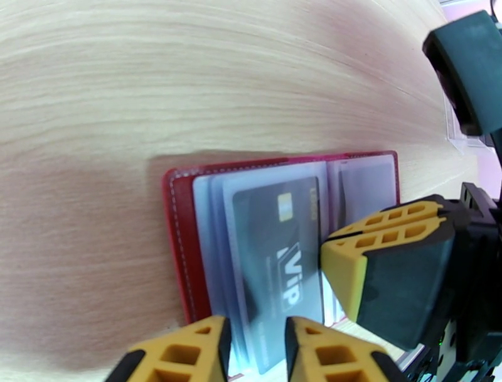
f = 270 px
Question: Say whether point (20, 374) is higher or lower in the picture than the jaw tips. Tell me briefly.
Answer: In the picture, point (20, 374) appears lower than the jaw tips.

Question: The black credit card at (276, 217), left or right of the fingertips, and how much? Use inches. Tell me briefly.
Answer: Just about 0.3in to the right.

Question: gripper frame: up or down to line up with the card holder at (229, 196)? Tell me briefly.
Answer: It's up in the gripper's frame.

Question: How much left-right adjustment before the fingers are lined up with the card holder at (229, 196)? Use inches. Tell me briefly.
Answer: From here, 0.4in to the left.

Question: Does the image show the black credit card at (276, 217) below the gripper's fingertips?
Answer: No.

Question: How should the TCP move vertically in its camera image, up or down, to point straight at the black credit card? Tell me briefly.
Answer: Needs to go up.

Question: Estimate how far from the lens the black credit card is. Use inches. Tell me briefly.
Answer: 4.3in from the camera.

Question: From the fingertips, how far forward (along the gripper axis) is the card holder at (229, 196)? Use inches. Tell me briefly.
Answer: The card holder at (229, 196): 1.1in.

